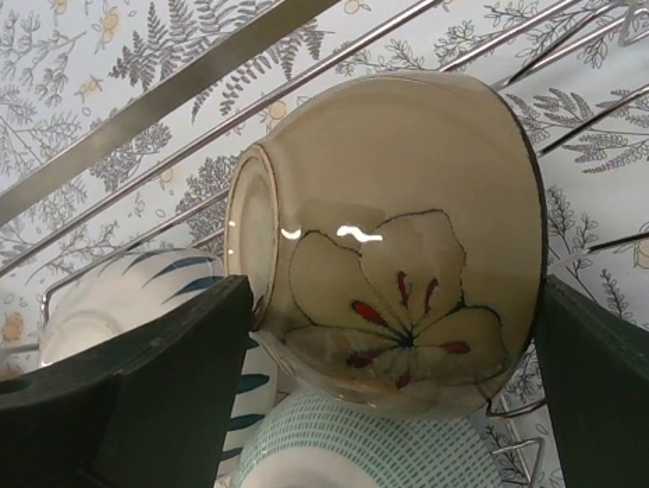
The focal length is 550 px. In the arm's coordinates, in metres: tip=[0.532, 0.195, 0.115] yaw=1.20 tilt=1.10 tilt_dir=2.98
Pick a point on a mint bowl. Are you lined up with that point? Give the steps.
Mint bowl: at (369, 478)
Spot straight below the gripper: (392, 288)
Error right in the image ≈ -0.018 m
Error up in the image ≈ -0.056 m
Image right, in the arm's axes = (cos(yaw), sin(yaw)) = (cos(1.20), sin(1.20)) = (0.362, 0.932)
Image up, in the arm's axes = (-sin(yaw), cos(yaw)) = (-0.932, 0.362)
Move = error right · image right + error up · image up = -0.018 · (0.362, 0.932) + (-0.056) · (-0.932, 0.362) = (0.046, -0.037) m
New position = tip + move = (0.532, 0.195) + (0.046, -0.037) = (0.578, 0.158) m
Length of the move = √(0.046² + (-0.037)²) = 0.059 m
Lined up (within 0.02 m)? 0.059 ≥ 0.02, so no
